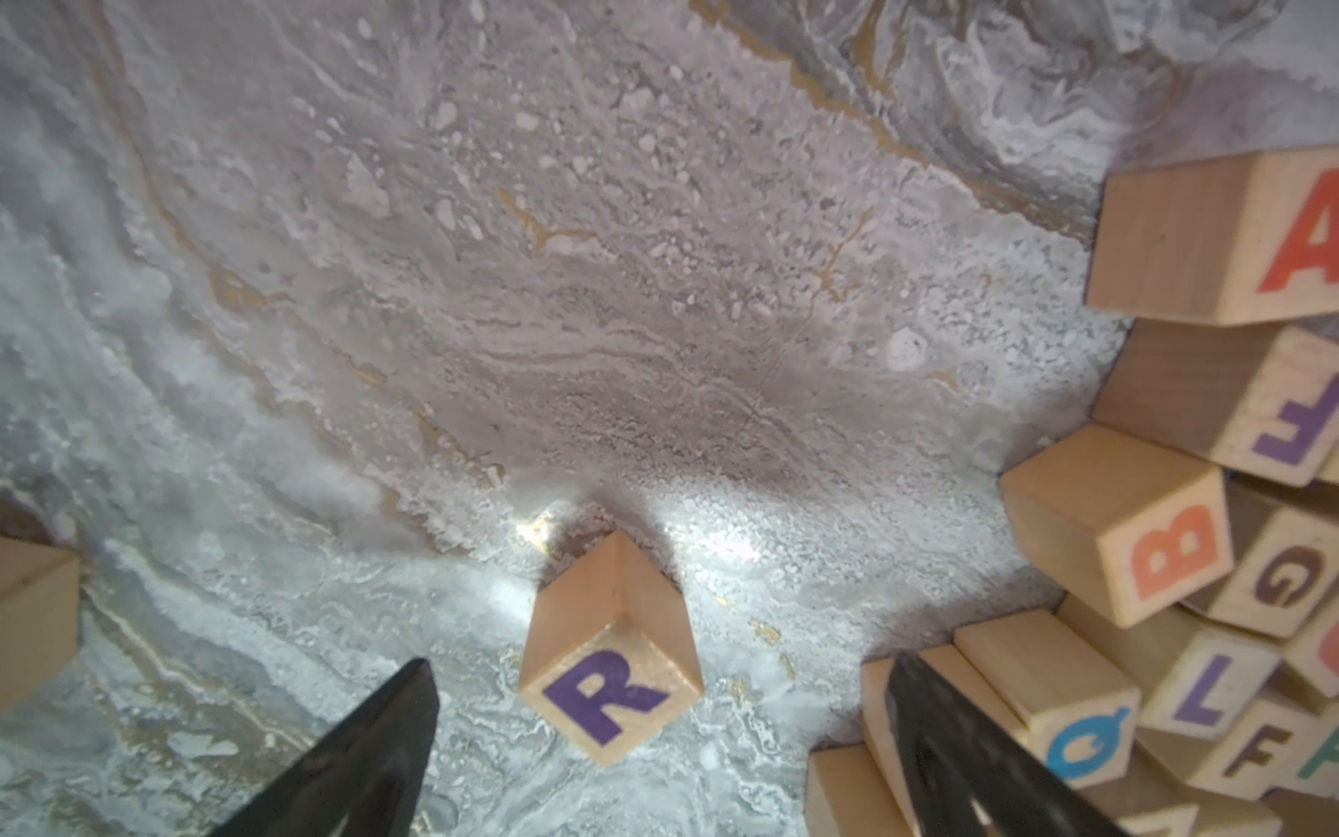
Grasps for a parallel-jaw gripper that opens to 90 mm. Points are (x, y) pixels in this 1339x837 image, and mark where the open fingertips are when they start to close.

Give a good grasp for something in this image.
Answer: [[503, 573], [716, 638]]

